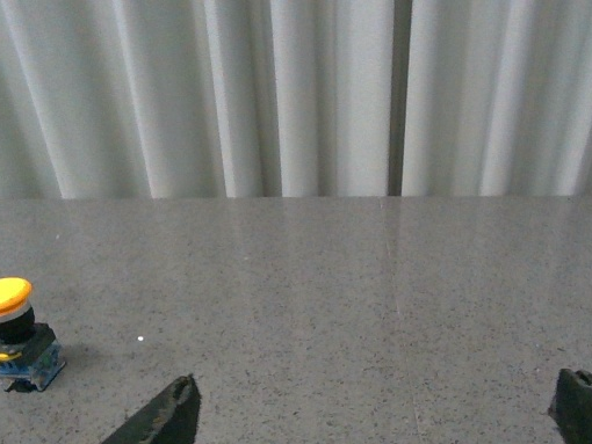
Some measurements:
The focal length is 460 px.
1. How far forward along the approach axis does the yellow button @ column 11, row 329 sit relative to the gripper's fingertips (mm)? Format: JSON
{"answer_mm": 174}
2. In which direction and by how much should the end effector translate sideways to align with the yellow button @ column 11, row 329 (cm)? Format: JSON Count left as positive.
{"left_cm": 21.9}
